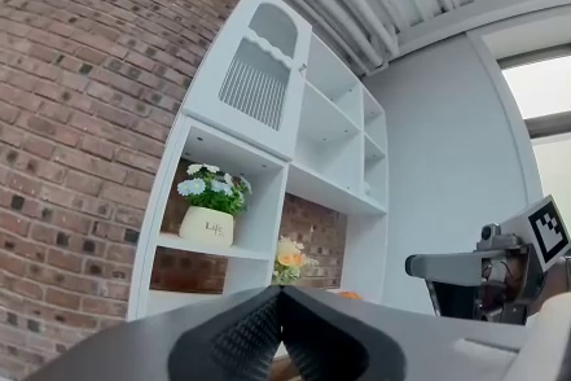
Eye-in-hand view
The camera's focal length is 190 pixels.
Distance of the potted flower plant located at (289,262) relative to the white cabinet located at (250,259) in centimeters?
11.0 cm

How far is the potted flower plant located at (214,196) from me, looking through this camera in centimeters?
44.2 cm

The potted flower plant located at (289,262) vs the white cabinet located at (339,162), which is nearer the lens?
the potted flower plant

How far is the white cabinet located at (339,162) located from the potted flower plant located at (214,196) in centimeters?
64.8 cm

